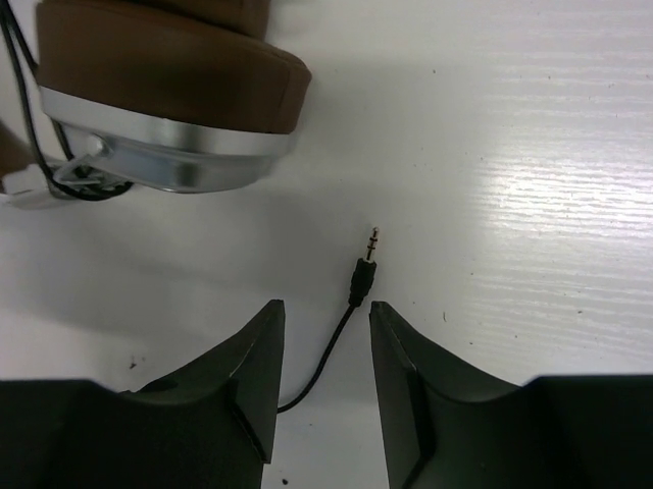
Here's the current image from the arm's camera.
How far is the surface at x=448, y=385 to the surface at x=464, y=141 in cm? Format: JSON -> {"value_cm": 10.4}
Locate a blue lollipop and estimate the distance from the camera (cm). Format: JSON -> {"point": null, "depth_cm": null}
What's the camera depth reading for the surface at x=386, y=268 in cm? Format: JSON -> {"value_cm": 16.4}
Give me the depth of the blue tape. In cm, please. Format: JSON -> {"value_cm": null}
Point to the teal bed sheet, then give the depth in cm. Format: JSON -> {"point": null, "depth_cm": null}
